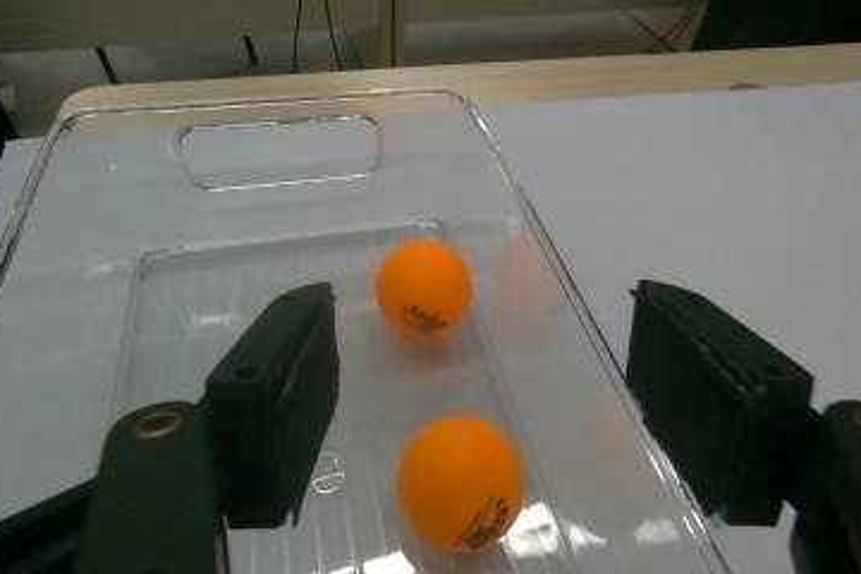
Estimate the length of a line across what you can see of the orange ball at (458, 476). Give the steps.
True size ≈ 3.9 cm
Edges: (432, 424), (491, 541)
Size in the image = √((491 - 432)² + (541 - 424)²) = 131 px
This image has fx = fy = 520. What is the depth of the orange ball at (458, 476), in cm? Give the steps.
Depth = focal length × true size / size in the image = 520 × 3.9 / 131 = 15.5 cm
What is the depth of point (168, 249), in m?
0.25
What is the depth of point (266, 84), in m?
0.39
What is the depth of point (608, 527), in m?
0.18
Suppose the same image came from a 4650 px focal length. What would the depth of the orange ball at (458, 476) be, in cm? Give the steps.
Depth = focal length × true size / size in the image = 4650 × 3.9 / 131 = 138.4 cm
